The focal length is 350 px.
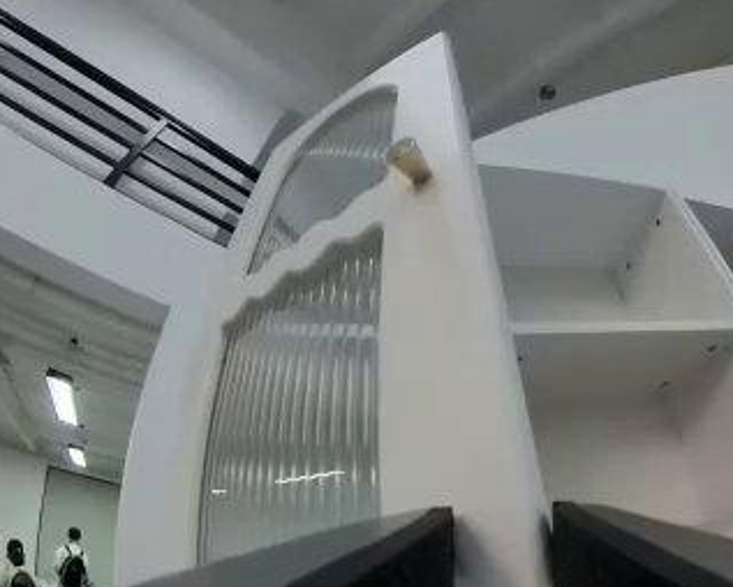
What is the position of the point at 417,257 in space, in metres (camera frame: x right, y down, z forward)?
(0.022, -0.016, 0.154)

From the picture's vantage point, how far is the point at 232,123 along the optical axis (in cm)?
291.6

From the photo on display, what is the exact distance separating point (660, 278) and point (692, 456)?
1.127 ft

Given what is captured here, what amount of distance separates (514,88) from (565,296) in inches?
168.36

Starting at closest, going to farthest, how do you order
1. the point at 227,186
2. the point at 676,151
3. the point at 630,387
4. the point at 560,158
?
the point at 630,387 → the point at 676,151 → the point at 560,158 → the point at 227,186

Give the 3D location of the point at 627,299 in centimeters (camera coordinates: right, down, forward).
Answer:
(54.3, -0.2, 60.0)

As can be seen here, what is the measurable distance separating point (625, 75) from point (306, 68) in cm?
364.8

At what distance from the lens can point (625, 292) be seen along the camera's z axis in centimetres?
61.1

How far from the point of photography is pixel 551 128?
1.56 metres

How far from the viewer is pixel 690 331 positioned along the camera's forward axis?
30.6cm

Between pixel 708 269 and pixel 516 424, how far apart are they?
1.835 feet

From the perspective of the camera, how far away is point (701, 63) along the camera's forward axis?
2.69 metres

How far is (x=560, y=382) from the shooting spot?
0.41 m

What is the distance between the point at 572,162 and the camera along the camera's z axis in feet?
4.14

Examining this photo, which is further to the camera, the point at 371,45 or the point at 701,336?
the point at 371,45

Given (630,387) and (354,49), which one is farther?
(354,49)

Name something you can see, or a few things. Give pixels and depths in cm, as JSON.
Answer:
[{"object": "open cabinet door", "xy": [417, 306], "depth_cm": 14.3}]

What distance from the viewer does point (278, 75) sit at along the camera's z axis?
318.1 cm
